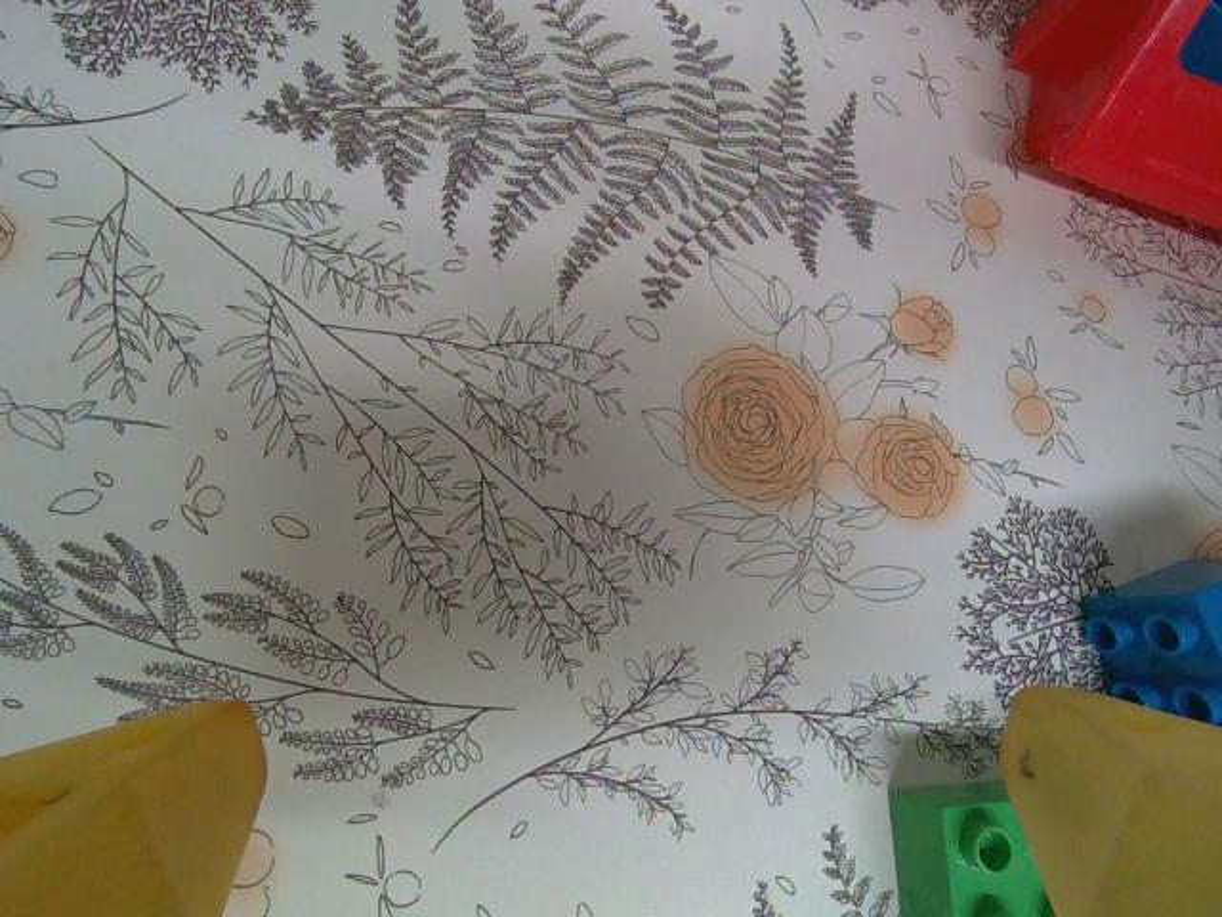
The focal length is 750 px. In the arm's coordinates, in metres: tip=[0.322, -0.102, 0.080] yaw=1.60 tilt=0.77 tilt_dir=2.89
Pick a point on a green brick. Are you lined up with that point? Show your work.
Green brick: pixel (965, 864)
Spot straight below the gripper: (550, 711)
Offset right in the picture: about 0.079 m
Offset up in the picture: about -0.030 m
Picture right, in the arm's axes = (cos(yaw), sin(yaw)) = (cos(1.60), sin(1.60)) = (-0.029, 1.000)
Picture up, in the arm's axes = (-sin(yaw), cos(yaw)) = (-1.000, -0.029)
Move = offset right * picture right + offset up * picture up = 0.079 * (-0.029, 1.000) + (-0.030) * (-1.000, -0.029) = (0.028, 0.080) m
Target = tip + move = (0.322, -0.102) + (0.028, 0.080) = (0.350, -0.022) m
Distance to move = sqrt(0.028^2 + 0.080^2) = 0.085 m
Lined up (within 0.02 m)? 0.085 >= 0.02, so no
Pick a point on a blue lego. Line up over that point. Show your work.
Blue lego: pixel (1156, 631)
Spot straight below the gripper: (550, 711)
Offset right in the picture: about 0.134 m
Offset up in the picture: about 0.014 m
Picture right, in the arm's axes = (cos(yaw), sin(yaw)) = (cos(1.60), sin(1.60)) = (-0.029, 1.000)
Picture up, in the arm's axes = (-sin(yaw), cos(yaw)) = (-1.000, -0.029)
Move = offset right * picture right + offset up * picture up = 0.134 * (-0.029, 1.000) + 0.014 * (-1.000, -0.029) = (-0.018, 0.134) m
Target = tip + move = (0.322, -0.102) + (-0.018, 0.134) = (0.304, 0.032) m
Distance to move = sqrt((-0.018)^2 + 0.134^2) = 0.135 m
Lined up to begin with (within 0.02 m)? 0.135 >= 0.02, so no
